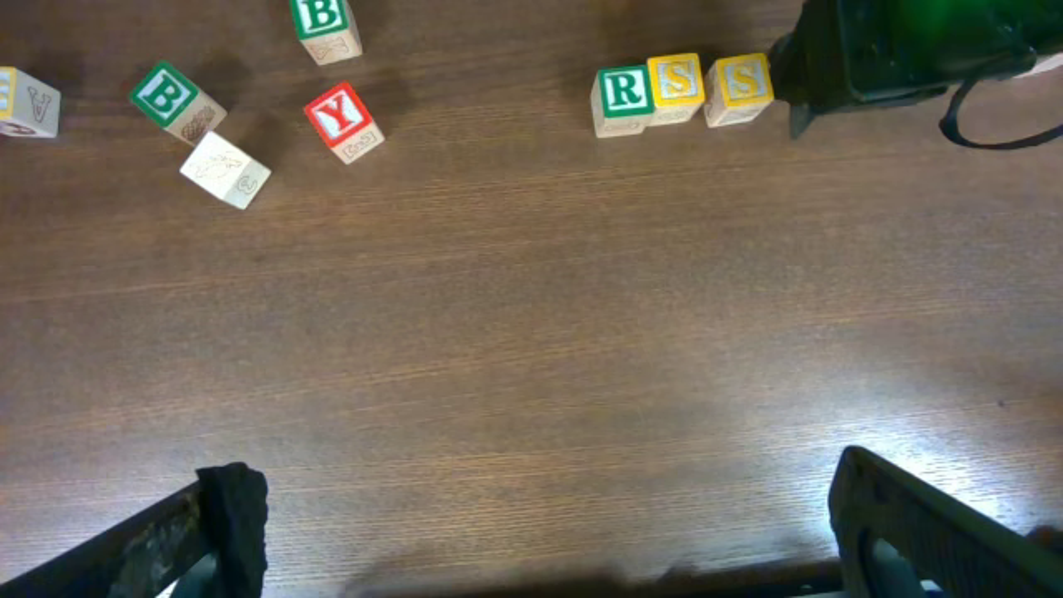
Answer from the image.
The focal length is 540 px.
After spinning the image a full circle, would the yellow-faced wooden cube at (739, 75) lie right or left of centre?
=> right
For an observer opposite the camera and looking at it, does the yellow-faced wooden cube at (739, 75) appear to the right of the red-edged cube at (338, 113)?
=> no
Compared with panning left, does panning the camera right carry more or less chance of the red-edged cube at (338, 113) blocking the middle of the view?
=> less
